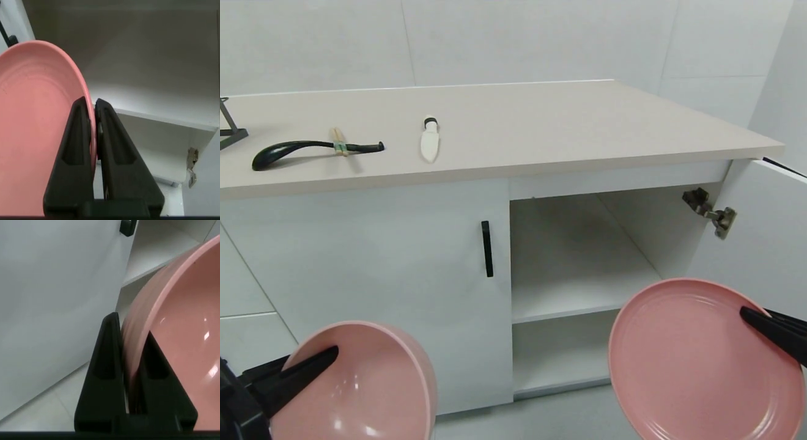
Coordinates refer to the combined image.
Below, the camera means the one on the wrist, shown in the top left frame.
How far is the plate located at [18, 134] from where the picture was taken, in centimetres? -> ~15.4 cm
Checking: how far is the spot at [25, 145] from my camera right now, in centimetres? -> ~14.9 cm
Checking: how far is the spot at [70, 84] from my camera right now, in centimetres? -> ~13.3 cm
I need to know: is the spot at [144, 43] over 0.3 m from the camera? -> Yes
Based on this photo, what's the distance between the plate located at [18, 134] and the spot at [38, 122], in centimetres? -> ~2.4 cm
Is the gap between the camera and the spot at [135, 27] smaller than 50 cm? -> No
